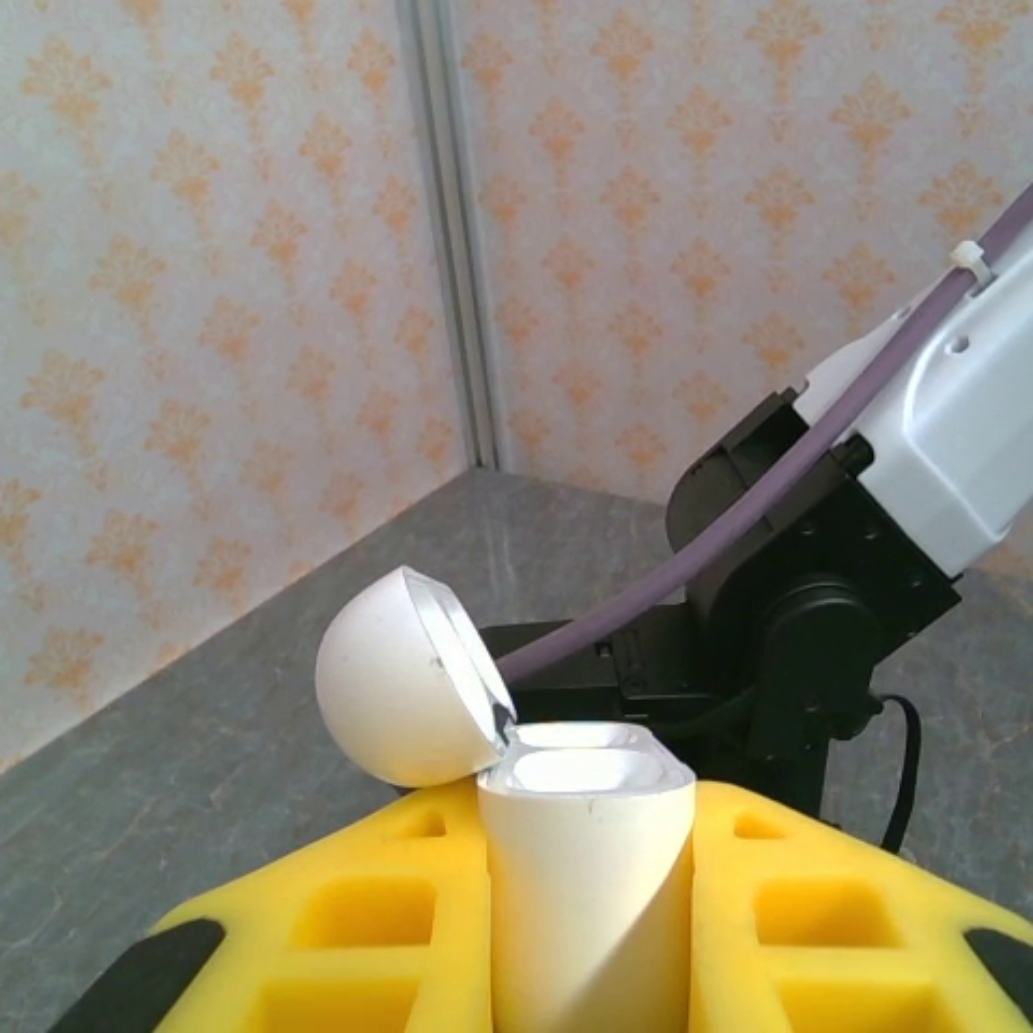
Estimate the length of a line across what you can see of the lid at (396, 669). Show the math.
True span: about 2.0 cm
Edge pixels: (356, 600), (459, 778)
Span in the image = sqrt((459 - 356)^2 + (778 - 600)^2) = 206 px
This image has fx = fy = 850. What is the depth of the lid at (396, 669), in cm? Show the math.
Distance = focal length * true span / span in the image = 850 * 2.0 / 206 = 8.3 cm
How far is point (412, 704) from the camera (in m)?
0.075
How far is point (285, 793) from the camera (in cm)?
53.4
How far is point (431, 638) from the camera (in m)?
0.075
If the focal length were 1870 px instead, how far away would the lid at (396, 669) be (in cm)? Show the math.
Distance = focal length * true span / span in the image = 1870 * 2.0 / 206 = 18.2 cm
